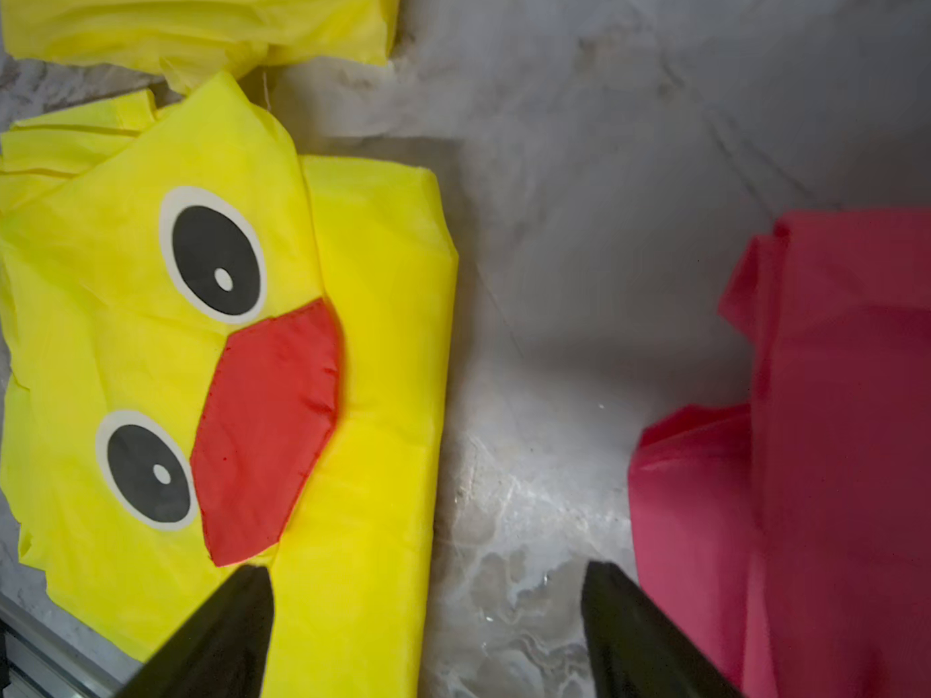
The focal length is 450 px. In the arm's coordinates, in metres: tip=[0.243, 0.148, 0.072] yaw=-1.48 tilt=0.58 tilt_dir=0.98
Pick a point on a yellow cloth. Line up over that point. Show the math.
Yellow cloth: pixel (181, 5)
Spot straight below the gripper: (517, 474)
Gap right in the image: about -0.128 m
Gap up in the image: about 0.154 m
Image right, in the arm's axes = (cos(yaw), sin(yaw)) = (cos(-1.48), sin(-1.48)) = (0.091, -0.996)
Image up, in the arm's axes = (-sin(yaw), cos(yaw)) = (0.996, 0.091)
Move = gap right * image right + gap up * image up = -0.128 * (0.091, -0.996) + 0.154 * (0.996, 0.091) = (0.142, 0.142) m
Goal = tip + move = (0.243, 0.148) + (0.142, 0.142) = (0.385, 0.290) m
Length of the move = sqrt(0.142^2 + 0.142^2) = 0.201 m
Lined up before the move (within 0.02 m)? 0.201 >= 0.02, so no
